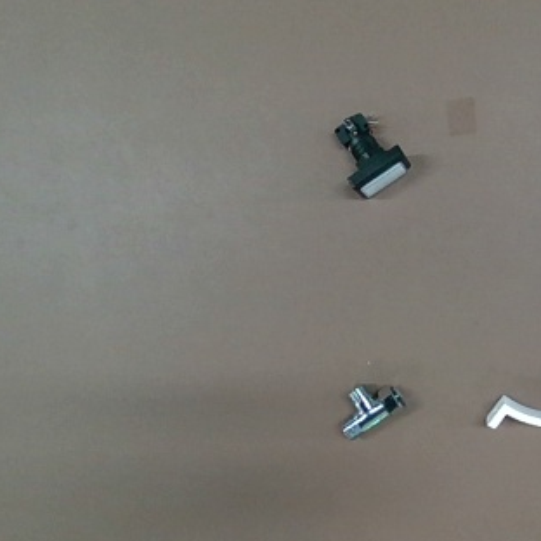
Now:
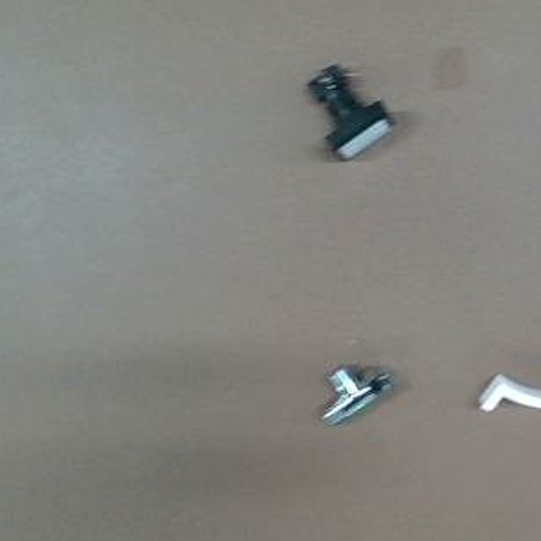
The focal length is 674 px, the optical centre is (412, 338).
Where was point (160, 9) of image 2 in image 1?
[206, 64]
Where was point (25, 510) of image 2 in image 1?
[69, 510]
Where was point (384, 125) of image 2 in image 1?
[401, 167]
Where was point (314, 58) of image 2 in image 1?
[341, 106]
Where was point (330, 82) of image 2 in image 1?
[353, 129]
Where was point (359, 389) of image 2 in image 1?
[374, 406]
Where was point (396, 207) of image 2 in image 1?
[411, 240]
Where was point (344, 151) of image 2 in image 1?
[365, 190]
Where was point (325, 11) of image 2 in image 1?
[351, 66]
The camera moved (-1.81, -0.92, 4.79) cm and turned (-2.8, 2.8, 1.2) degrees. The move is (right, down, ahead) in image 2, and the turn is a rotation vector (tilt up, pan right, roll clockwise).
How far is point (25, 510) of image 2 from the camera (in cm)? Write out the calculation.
Same point in image 1: (69, 510)
Lens distortion: small
Corrected for the turn = (69, 510) rotated by (2.8, -2.8, -1.2) degrees = (34, 487)
Disparity in y = 487 - 510 = -23 px
Pixels from centre = 487 - 338 = 149 px
Depth = (focal length × move down - pixels from centre × move ahead) / disparity = (674 × (-0.92) - 149 × 4.79) / (-23) = (-620.08 - 713.71) / (-23) = -1333.79 / (-23) = 58.0 cm
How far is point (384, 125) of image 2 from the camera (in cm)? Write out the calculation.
Same point in image 1: (401, 167)
Lens distortion: small
Corrected for the turn = (401, 167) rotated by (2.8, -2.8, -1.2) degrees = (364, 132)
Disparity in x = 364 - 384 = -20 px
Pixels from centre = 364 - 412 = -48 px
Depth = (focal length × move right - pixels from centre × move ahead) / disparity = (674 × (-1.81) - (-48) × 4.79) / (-20) = (-1219.94 - (-229.92)) / (-20) = -990.02 / (-20) = 49.5 cm
